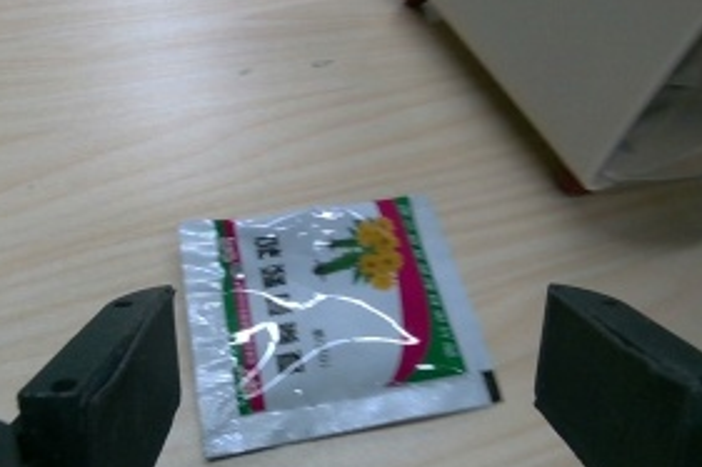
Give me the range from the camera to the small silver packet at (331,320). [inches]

It's roughly 6 in from the lens.

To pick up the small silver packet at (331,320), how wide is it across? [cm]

Looks like 8 cm.

